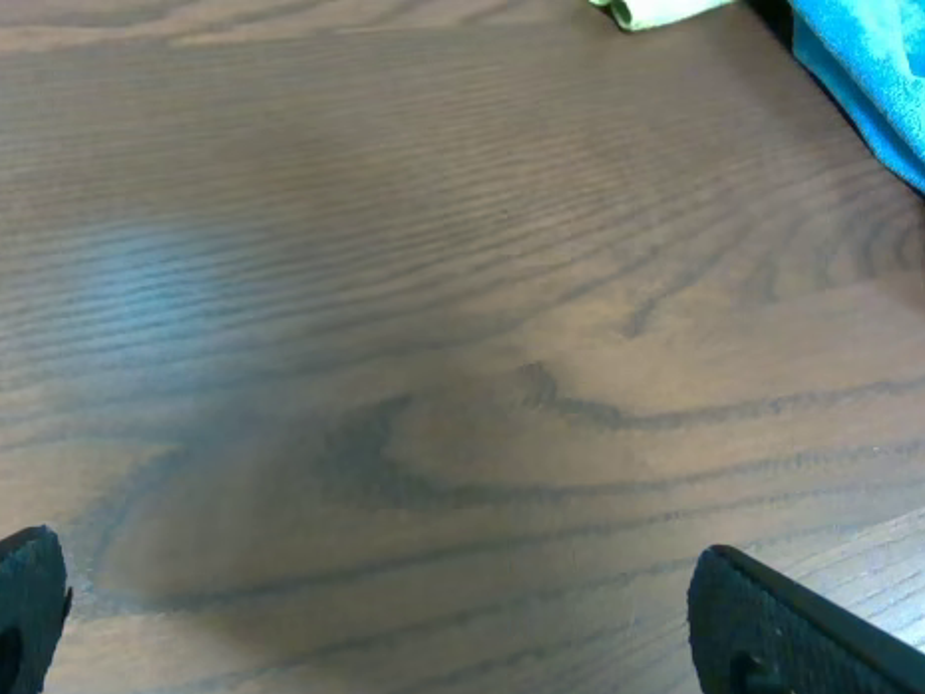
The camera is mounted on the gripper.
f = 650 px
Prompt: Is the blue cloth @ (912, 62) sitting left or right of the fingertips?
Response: right

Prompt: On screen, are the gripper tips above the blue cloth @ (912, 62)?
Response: no

